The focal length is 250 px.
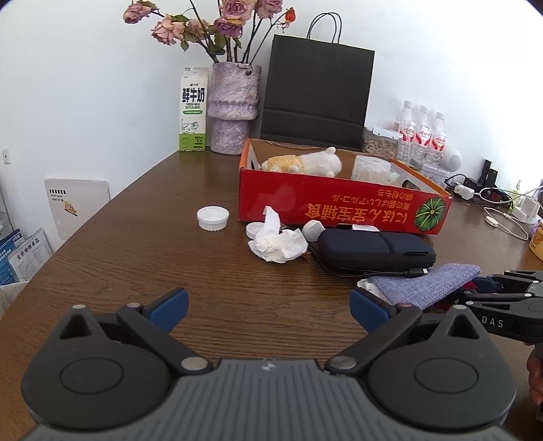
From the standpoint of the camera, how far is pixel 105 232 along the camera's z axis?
11.36 inches

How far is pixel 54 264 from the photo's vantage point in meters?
0.22

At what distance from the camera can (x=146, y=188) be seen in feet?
1.36

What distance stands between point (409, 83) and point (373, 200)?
0.56 meters

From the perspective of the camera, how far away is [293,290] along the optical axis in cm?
24.1

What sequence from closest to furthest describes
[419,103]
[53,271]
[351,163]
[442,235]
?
[53,271]
[442,235]
[351,163]
[419,103]

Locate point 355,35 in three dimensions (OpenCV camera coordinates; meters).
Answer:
(0.245, -0.546, 0.538)

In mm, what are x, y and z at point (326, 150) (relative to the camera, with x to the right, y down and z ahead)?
(93, -125, 392)

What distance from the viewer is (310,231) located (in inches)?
12.05

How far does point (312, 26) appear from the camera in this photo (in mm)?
507

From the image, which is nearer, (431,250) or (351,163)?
(431,250)

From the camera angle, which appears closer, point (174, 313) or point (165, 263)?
point (174, 313)

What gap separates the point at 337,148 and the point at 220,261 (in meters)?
0.47

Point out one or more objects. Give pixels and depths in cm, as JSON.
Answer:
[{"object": "crumpled tissue", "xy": [277, 239], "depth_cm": 27.2}, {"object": "brown table", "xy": [143, 237], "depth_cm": 29.0}]

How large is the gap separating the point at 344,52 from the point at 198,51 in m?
0.41

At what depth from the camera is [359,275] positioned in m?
0.25

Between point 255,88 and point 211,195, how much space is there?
1.093 ft

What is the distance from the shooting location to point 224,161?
0.58 meters
